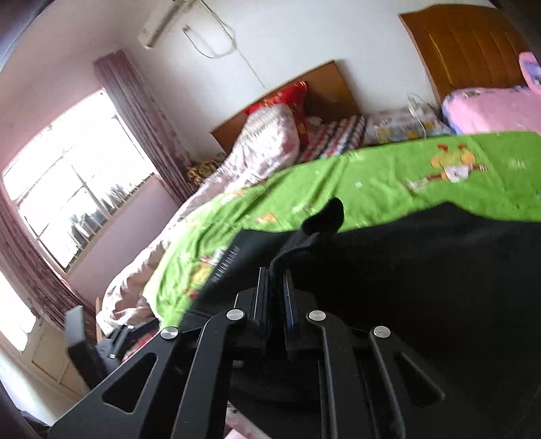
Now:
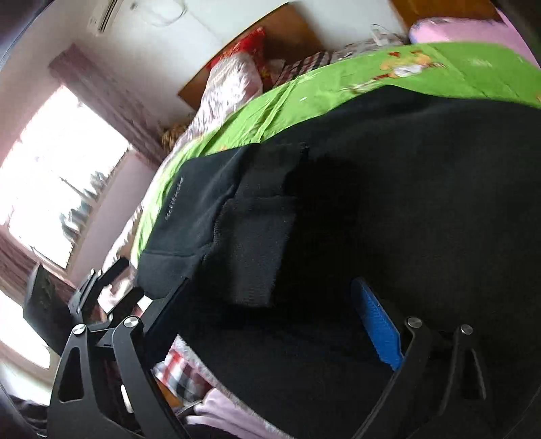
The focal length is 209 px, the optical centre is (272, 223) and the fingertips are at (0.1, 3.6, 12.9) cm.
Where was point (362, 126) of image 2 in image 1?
[428, 246]
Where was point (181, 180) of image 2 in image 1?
[235, 249]
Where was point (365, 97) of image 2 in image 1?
[428, 212]
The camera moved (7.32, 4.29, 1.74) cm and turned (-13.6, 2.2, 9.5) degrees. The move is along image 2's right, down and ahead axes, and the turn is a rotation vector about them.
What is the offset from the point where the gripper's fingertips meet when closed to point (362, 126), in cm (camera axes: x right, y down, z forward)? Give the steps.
Same point in image 1: (428, 246)
Lens distortion: too large to triangulate
Estimated depth ≈ 16.3 cm
Right of the camera ≈ 8.3 cm
Down from the camera ≈ -9.0 cm
Offset = (right, down, depth) − fingertips = (8.3, -9.0, 16.3) − (0.1, 3.6, 12.9) = (8.2, -12.6, 3.4) cm
Would the fingertips close on that exact spot? no
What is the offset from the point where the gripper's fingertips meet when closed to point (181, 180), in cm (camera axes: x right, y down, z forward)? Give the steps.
Same point in image 1: (235, 249)
Lens distortion: too large to triangulate
Estimated depth ≈ 27.1 cm
Right of the camera ≈ -12.9 cm
Down from the camera ≈ -6.1 cm
Offset = (right, down, depth) − fingertips = (-12.9, -6.1, 27.1) − (0.1, 3.6, 12.9) = (-13.0, -9.7, 14.2) cm
Would the fingertips close on that exact spot? no
